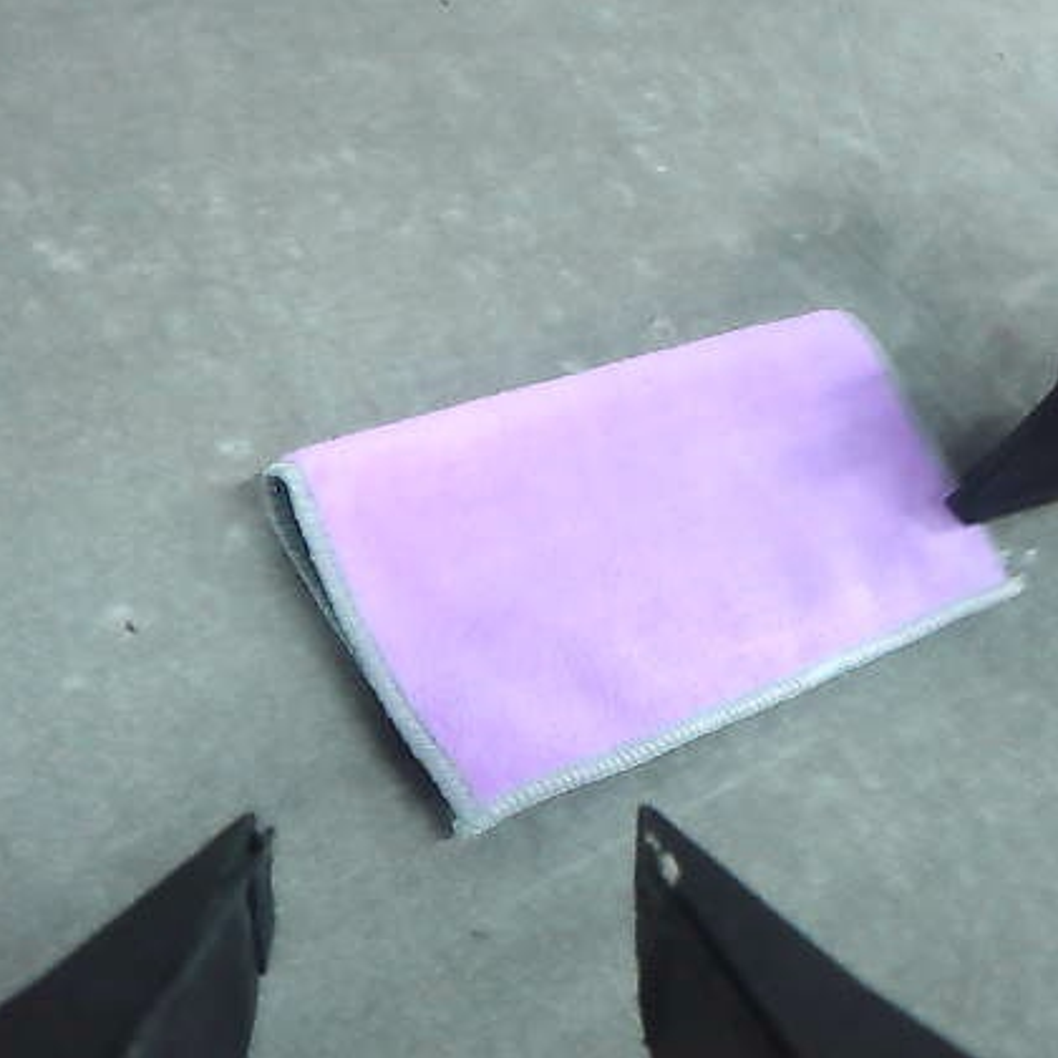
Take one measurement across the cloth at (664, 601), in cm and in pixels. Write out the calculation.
True size ≈ 12.7 cm
Edge pixels: (566, 379), (720, 727)
Size in the image = √((720 - 566)² + (727 - 379)²) = 381 px
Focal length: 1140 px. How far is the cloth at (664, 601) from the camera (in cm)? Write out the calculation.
Depth = focal length · true size / size in the image = 1140 · 12.7 / 381 = 38.0 cm
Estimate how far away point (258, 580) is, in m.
0.331
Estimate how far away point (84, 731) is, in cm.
29.4
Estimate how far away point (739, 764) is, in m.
0.336
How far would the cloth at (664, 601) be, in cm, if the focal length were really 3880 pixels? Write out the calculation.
Depth = focal length · true size / size in the image = 3880 · 12.7 / 381 = 129.3 cm
